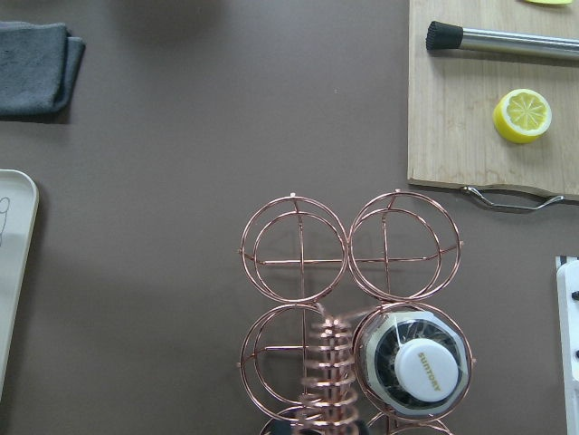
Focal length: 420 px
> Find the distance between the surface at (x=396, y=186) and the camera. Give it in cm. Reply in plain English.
The camera is separated from the surface at (x=396, y=186) by 48.8 cm.
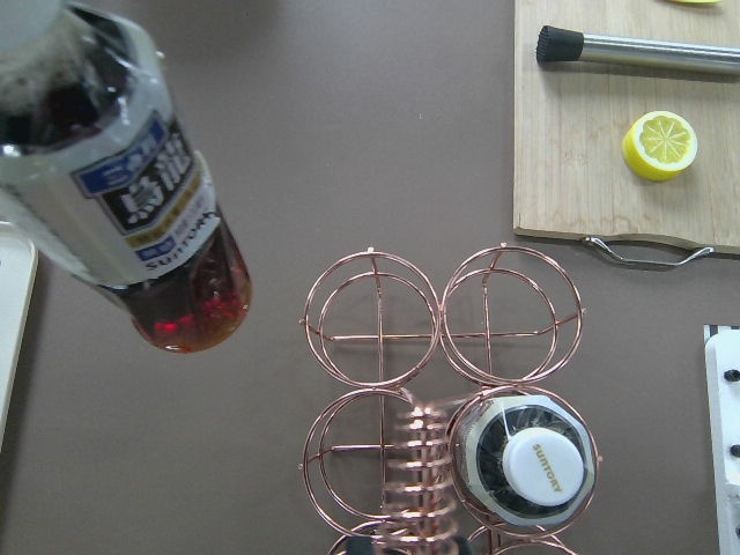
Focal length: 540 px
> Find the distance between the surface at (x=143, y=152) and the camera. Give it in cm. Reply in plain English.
The camera is separated from the surface at (x=143, y=152) by 16.1 cm.
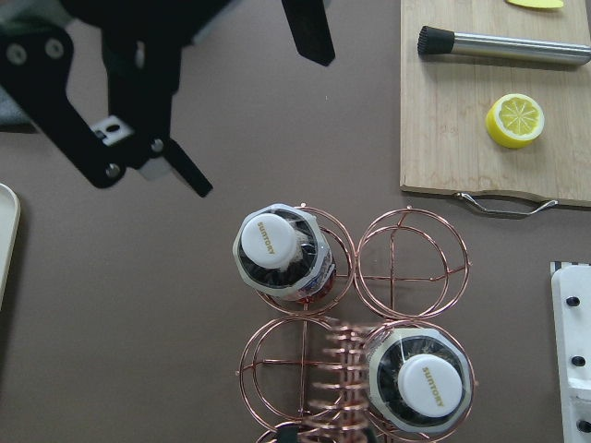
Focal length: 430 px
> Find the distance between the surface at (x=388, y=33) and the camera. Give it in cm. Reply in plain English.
The camera is separated from the surface at (x=388, y=33) by 54.9 cm.
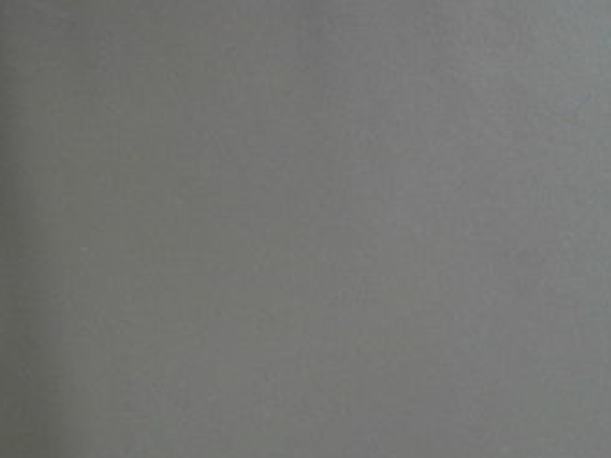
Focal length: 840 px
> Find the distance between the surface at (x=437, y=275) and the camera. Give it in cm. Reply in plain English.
The camera is separated from the surface at (x=437, y=275) by 32.0 cm.
